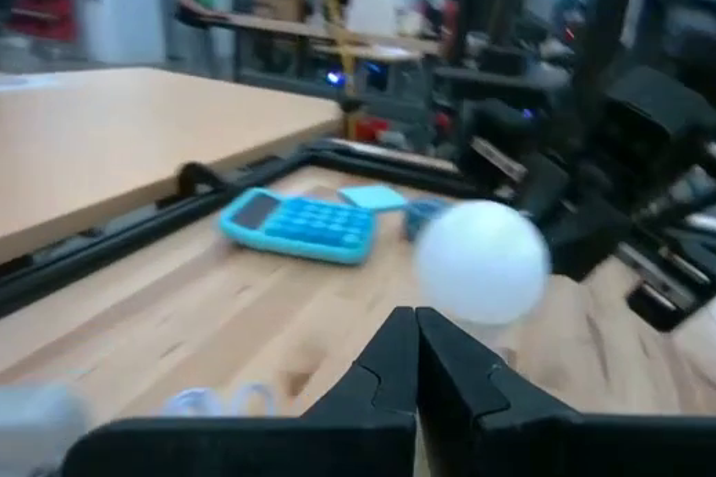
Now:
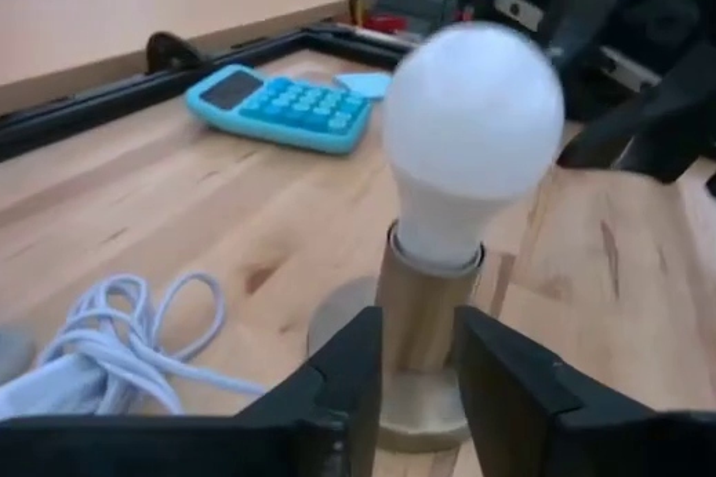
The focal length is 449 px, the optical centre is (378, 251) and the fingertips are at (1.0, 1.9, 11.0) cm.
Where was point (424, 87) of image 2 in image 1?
[447, 249]
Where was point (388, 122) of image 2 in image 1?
[420, 265]
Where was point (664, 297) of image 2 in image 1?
[648, 379]
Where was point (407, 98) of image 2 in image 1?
[435, 256]
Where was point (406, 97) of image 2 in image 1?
[434, 255]
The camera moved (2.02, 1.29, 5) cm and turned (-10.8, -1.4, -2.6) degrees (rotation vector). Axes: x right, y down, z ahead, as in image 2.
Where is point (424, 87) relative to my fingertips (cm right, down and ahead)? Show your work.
Match in image 1: (447, 249)
Lens distortion: small
Corrected for the turn = (447, 249) rotated by (10.8, 1.4, 2.6) degrees = (462, 167)
Disparity in y = 167 - 87 = 80 px
Pixels from centre = 167 - 251 = -84 px
Depth = (focal length * move down - pixels from centre * move ahead) / disparity = (449 * 1.29 - (-84) * 5) / 80 = (579.21 - (-420)) / 80 = 999.21 / 80 = 12.5 cm
Right of the camera = (x - centre x) * depth / focal length = (424 - 378) * 12.5 / 449 = 1.3 cm
Down from the camera = (y - centre y) * depth / focal length = (87 - 251) * 12.5 / 449 = -4.6 cm
From the fingertips = (right, down, depth) - fingertips = (1.3, -4.6, 12.5) - (1.0, 1.9, 11.0) = (0.3, -6.5, 1.5) cm
If I closed now, would that point be between the fingertips? no
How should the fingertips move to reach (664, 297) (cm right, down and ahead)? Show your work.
Match in image 1: (648, 379)
Lens distortion: small
Corrected for the turn = (648, 379) rotated by (10.8, 1.4, 2.6) degrees = (649, 304)
Disparity in x = 649 - 664 = -15 px
Pixels from centre = 649 - 378 = 271 px
Depth = (focal length * move right - pixels from centre * move ahead) / disparity = (449 * 2.02 - 271 * 5) / (-15) = (906.98 - 1355) / (-15) = -448.02 / (-15) = 29.9 cm
Right of the camera ≈ 19.3 cm
Down from the camera ≈ 3.1 cm
From the fingertips = (right, down, depth) - fingertips = (19.3, 3.1, 29.9) - (1.0, 1.9, 11.0) = (18.3, 1.2, 18.9) cm
If I closed now, would that point be between the fingertips? no
